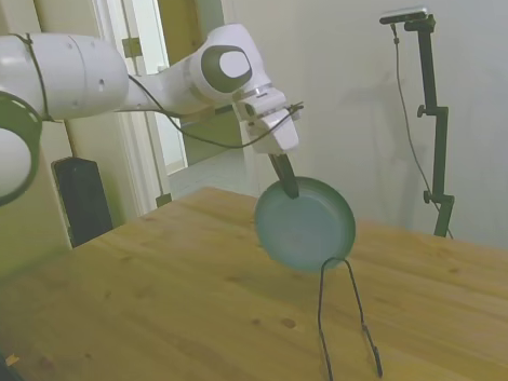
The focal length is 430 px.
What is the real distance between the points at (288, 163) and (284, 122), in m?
0.11
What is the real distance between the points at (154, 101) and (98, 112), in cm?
17.3
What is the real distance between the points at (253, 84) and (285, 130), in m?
0.11
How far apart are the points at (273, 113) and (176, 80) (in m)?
0.18
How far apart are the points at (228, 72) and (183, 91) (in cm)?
9.1
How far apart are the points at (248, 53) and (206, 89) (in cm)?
12.1
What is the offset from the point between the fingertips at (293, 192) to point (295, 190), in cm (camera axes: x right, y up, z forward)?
0.4, 0.5, -0.8
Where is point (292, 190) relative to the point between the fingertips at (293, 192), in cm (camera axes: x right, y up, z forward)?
-0.3, 0.6, -1.0
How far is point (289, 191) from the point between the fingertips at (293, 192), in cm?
1.6
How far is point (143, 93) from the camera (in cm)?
72.8
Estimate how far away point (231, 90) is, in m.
0.73
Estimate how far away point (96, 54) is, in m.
0.54
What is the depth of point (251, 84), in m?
0.79
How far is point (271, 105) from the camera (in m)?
0.75
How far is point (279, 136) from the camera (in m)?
0.74
